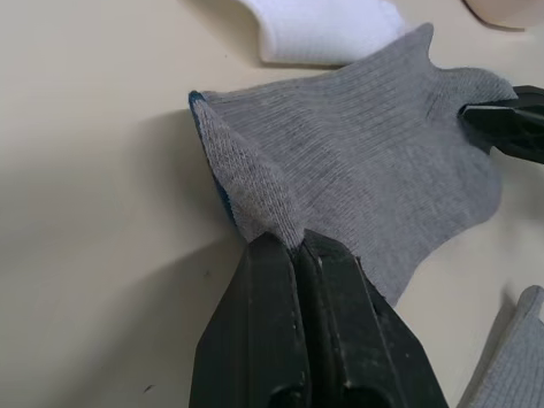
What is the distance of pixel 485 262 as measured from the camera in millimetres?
195

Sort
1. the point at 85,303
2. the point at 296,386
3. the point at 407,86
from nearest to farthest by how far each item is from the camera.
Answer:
the point at 296,386 < the point at 85,303 < the point at 407,86

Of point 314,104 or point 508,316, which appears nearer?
point 314,104

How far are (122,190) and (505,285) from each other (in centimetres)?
16.7

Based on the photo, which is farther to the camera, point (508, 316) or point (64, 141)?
point (508, 316)

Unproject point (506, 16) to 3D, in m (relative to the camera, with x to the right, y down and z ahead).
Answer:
(0.181, -0.145, 0.359)

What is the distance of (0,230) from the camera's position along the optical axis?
0.087m

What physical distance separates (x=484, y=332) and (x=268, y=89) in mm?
123

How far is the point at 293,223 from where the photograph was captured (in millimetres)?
92

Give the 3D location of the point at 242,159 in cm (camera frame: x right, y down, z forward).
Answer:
(-0.6, -0.9, 9.6)

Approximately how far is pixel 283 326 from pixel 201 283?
46 millimetres

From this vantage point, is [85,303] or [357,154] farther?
[357,154]

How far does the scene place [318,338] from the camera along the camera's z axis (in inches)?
2.57

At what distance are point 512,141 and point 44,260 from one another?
7.88 inches

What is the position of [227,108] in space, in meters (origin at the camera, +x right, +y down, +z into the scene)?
(-0.012, -0.024, 0.116)

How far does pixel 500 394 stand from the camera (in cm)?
15.4

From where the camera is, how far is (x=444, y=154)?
7.27 inches

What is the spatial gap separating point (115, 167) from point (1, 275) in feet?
0.114

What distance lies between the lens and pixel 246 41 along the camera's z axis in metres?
0.158

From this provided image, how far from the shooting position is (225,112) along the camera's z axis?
4.55 inches

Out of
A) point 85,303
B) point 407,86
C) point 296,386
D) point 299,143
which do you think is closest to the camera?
point 296,386

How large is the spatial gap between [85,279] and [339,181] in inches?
2.82

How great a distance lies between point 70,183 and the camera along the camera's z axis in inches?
3.89
